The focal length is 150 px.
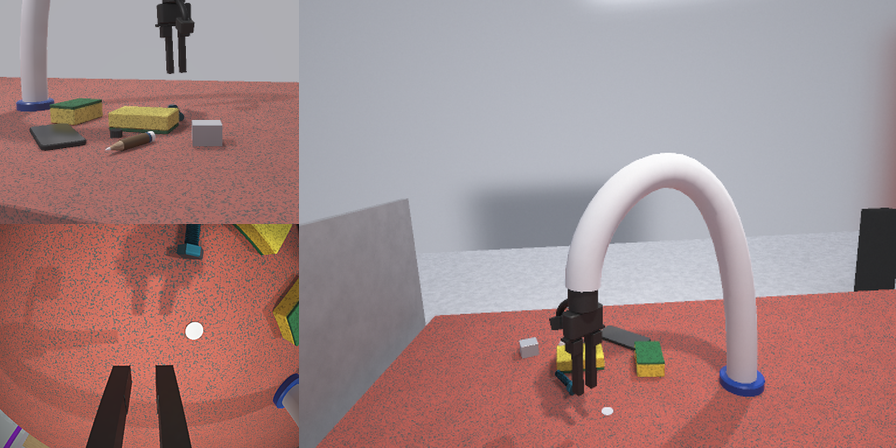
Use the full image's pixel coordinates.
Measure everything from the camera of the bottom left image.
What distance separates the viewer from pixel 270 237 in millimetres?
101

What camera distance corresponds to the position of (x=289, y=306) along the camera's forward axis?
0.135 meters

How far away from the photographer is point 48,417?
0.272 m

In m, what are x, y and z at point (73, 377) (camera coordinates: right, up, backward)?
(-0.123, -0.067, -0.214)

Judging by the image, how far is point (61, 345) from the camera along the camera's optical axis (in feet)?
0.633

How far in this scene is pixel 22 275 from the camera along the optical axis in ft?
0.503

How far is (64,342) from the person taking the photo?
19.1 centimetres

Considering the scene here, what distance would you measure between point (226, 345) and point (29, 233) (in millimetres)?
328

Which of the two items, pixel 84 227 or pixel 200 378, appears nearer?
pixel 84 227

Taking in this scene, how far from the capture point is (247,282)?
153 millimetres

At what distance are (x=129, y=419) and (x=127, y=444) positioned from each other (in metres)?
0.115

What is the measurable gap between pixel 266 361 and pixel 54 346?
34.1 centimetres

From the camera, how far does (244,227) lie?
0.114 m

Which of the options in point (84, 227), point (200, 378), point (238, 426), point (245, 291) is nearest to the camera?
point (84, 227)

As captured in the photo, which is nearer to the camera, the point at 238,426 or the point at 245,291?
the point at 245,291

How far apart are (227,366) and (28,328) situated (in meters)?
0.317

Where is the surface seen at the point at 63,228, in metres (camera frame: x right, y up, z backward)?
(-0.110, 0.137, -0.132)
